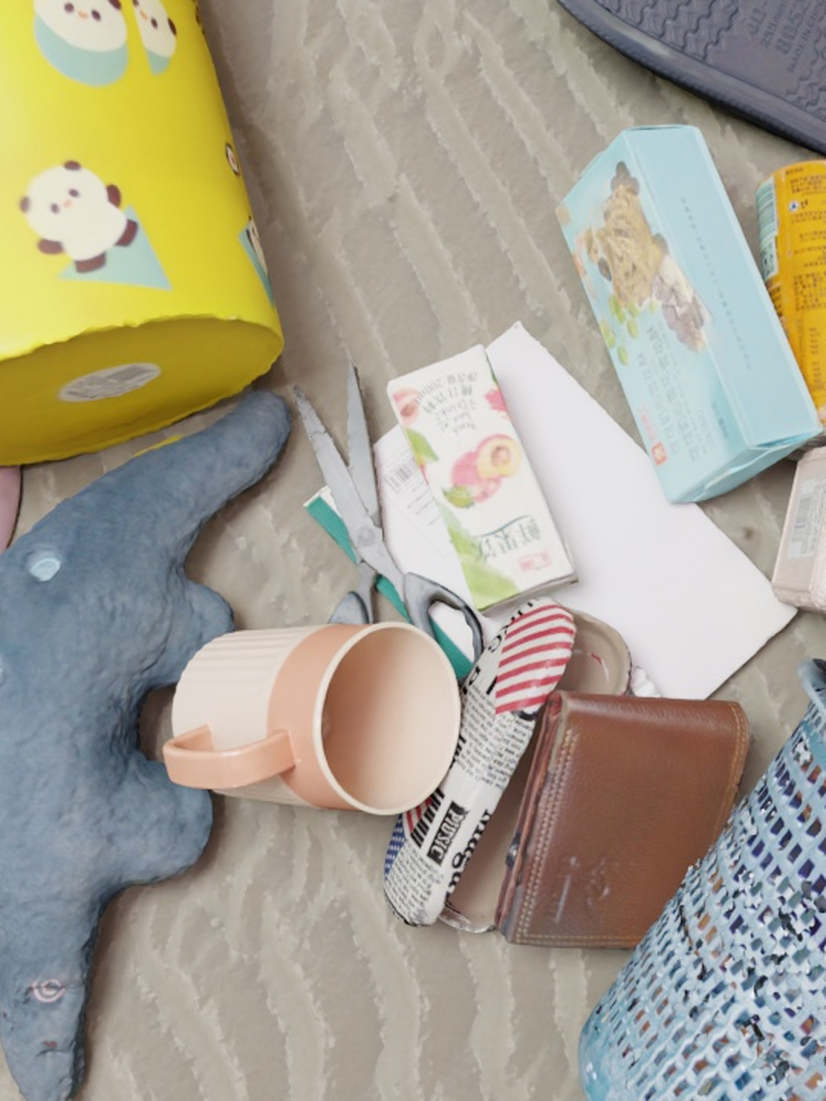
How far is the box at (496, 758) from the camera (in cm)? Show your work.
Endpoints: (605, 625), (386, 899)
Physical size ≈ 16.1 cm
Size in pixels = √((605 − 386)² + (899 − 625)²) = 351 px
Focal length ≈ 1400 px
Distance = focal length × physical size / size in pixels = 1400 × 16.1 / 351 = 64.2 cm
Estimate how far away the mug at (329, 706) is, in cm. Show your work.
Endpoints: (172, 697), (460, 730)
Physical size ≈ 12.8 cm
Size in pixels = √((460 − 172)² + (730 − 697)²) = 290 px
Distance = focal length × physical size / size in pixels = 1400 × 12.8 / 290 = 61.8 cm
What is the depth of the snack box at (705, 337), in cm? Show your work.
Endpoints: (613, 140), (750, 479)
Physical size ≈ 18.2 cm
Size in pixels = √((750 − 613)² + (479 − 140)²) = 366 px
Distance = focal length × physical size / size in pixels = 1400 × 18.2 / 366 = 69.6 cm
